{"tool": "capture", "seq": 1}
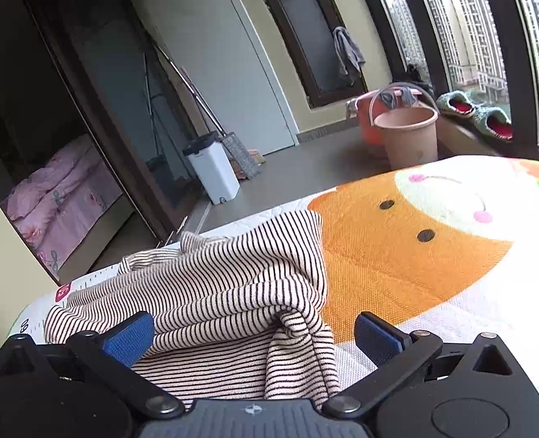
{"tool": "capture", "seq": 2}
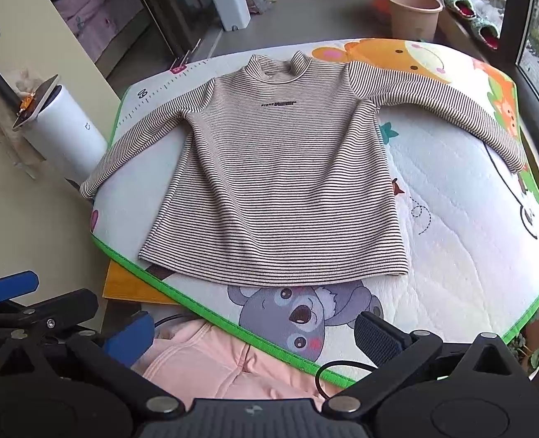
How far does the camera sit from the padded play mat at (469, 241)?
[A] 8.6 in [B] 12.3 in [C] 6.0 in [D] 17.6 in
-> B
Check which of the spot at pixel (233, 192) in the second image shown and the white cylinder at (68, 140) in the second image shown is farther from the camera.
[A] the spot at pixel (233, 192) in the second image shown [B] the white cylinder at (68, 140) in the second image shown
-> B
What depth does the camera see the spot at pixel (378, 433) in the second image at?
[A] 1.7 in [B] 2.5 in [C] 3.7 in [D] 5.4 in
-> A
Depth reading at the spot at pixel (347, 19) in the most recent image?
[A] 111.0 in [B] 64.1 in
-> B
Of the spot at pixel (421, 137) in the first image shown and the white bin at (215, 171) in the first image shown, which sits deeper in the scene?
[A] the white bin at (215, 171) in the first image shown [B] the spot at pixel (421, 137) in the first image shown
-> A
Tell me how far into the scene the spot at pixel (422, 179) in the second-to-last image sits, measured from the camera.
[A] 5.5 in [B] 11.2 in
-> B
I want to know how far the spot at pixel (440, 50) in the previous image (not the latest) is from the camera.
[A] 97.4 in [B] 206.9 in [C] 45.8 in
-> C
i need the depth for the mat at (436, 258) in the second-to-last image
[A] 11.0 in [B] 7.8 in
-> B
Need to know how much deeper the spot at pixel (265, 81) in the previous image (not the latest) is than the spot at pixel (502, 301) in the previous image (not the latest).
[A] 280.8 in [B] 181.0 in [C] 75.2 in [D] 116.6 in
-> C
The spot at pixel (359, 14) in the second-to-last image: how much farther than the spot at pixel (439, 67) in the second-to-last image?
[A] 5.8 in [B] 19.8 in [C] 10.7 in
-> B
